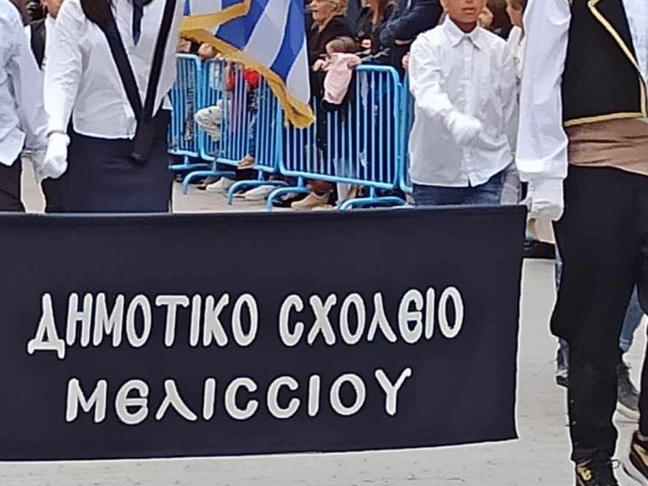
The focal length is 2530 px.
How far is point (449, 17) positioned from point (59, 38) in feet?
5.50

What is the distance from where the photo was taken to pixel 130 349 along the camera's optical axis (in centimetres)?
731

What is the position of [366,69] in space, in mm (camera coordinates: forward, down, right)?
(17222, -1183, 287)

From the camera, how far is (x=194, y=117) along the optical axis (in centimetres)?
2174

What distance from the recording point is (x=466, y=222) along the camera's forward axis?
24.9ft

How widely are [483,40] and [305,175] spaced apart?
8498 mm

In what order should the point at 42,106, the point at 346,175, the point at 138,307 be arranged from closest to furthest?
the point at 138,307, the point at 42,106, the point at 346,175

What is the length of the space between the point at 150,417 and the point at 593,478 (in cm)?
139

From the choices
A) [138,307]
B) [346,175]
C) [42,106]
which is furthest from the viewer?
[346,175]

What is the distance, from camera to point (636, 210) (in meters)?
7.57

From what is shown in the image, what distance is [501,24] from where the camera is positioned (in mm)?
13049

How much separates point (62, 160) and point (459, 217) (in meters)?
2.03

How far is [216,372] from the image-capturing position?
7387 millimetres

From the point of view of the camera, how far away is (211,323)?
737 centimetres

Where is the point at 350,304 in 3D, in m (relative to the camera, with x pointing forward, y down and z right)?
(7.48, 0.18, 0.08)

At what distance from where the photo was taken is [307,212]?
7375 millimetres

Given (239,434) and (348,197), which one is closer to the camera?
(239,434)

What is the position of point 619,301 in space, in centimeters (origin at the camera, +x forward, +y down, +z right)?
(765, 18, 90)

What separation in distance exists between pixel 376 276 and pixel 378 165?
9844mm

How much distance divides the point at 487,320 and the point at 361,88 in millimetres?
9865

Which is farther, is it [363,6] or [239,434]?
[363,6]

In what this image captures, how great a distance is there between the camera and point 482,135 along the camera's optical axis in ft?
32.9
